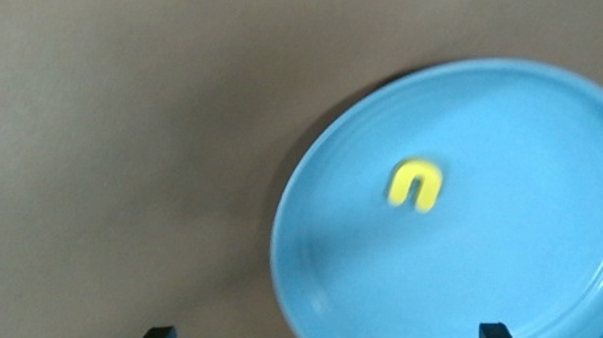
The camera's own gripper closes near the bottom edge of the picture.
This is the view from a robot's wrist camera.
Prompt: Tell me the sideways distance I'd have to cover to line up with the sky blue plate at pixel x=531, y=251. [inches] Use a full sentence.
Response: The TCP must translate sideways to align with the sky blue plate at pixel x=531, y=251, by 4.1 in right.

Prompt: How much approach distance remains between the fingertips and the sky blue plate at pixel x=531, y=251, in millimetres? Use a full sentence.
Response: The approach-axis offset between the TCP and the sky blue plate at pixel x=531, y=251 is 113 mm.

